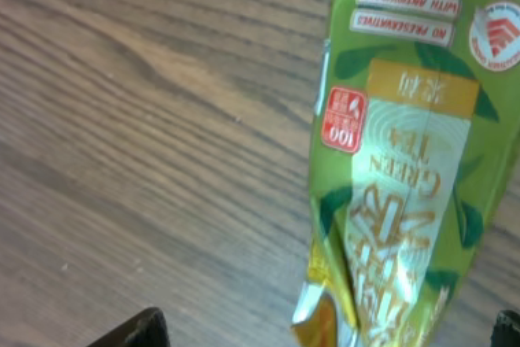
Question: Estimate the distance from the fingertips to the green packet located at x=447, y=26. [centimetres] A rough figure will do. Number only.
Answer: 7

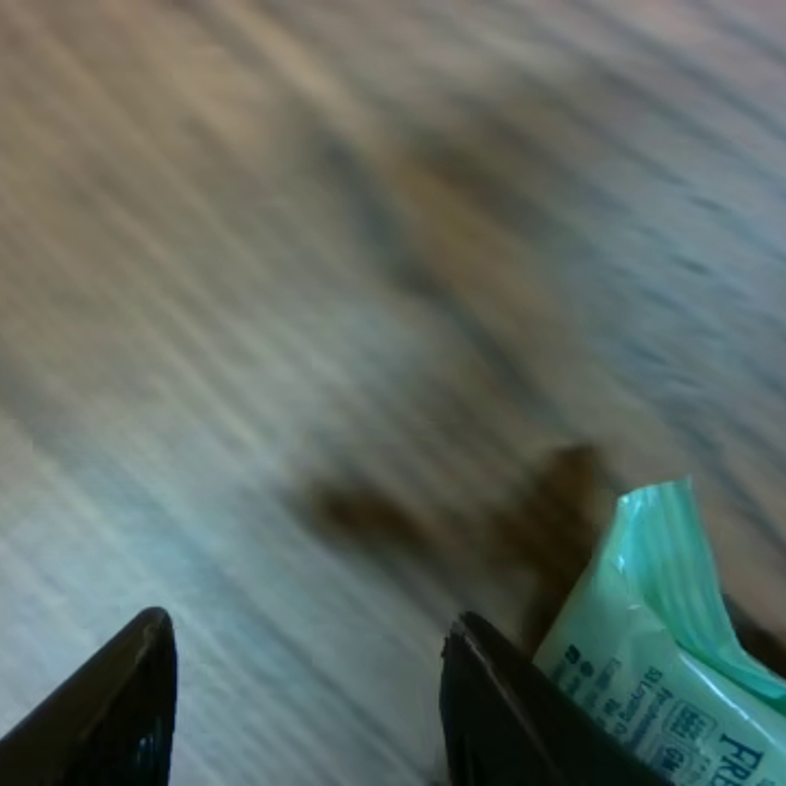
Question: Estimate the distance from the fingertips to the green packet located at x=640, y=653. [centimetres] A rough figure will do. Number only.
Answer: 5

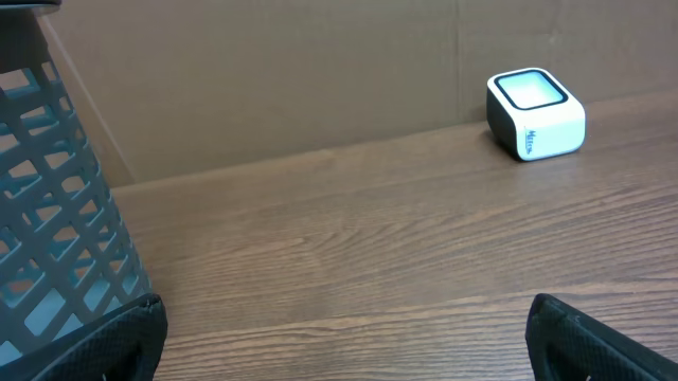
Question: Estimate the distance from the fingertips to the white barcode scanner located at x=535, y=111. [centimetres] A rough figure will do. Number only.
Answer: 44

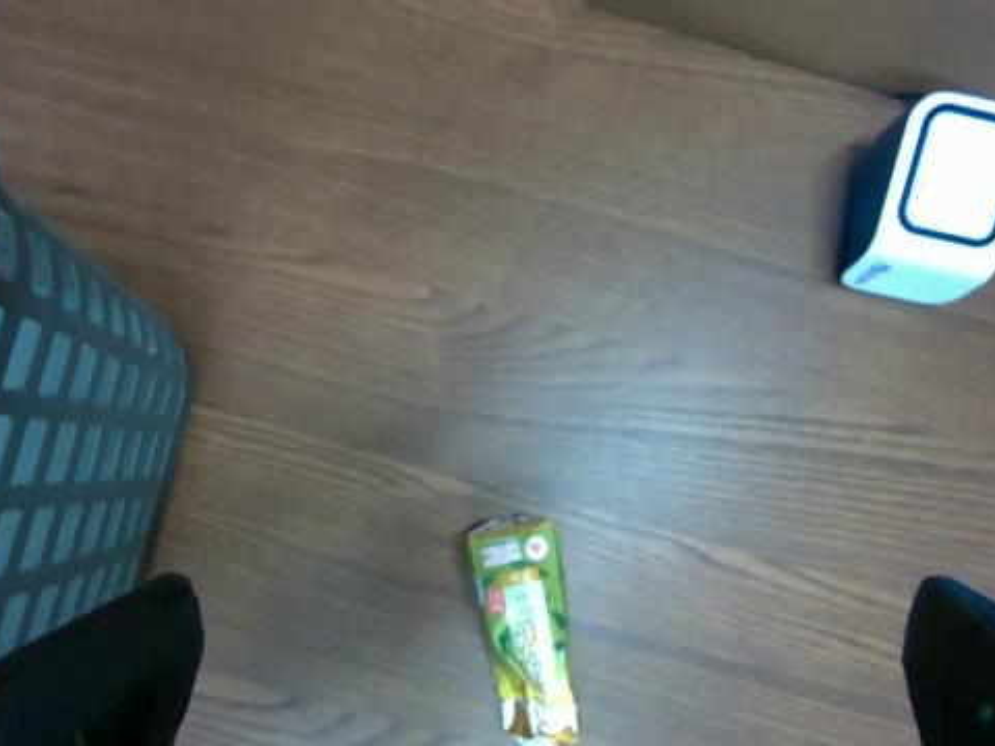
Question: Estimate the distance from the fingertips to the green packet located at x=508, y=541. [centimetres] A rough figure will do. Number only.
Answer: 33

